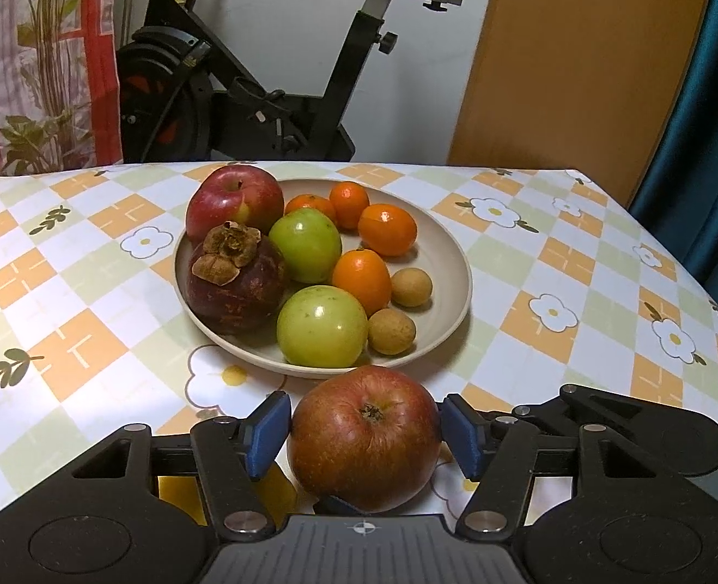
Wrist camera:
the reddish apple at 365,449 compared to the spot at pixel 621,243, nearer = The reddish apple at 365,449
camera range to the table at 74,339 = 7.5 inches
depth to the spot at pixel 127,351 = 7.7 inches
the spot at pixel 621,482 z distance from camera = 2.3 inches
